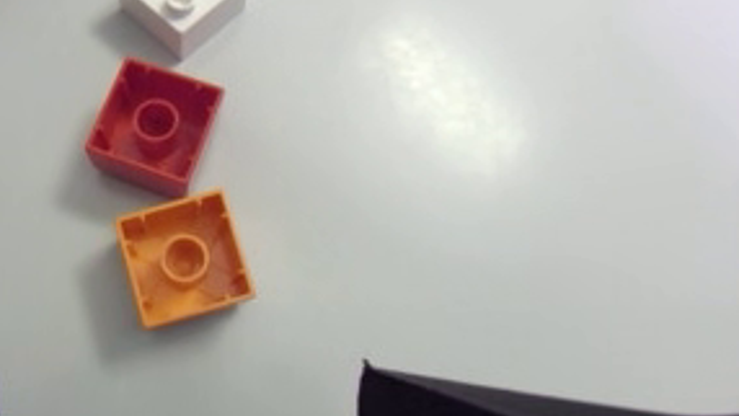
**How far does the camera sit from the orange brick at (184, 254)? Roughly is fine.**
16 cm

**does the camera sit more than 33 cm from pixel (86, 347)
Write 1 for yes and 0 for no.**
0

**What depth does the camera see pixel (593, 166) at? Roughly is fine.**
23 cm

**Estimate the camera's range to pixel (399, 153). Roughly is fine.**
20 cm

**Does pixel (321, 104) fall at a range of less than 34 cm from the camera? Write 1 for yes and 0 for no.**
1

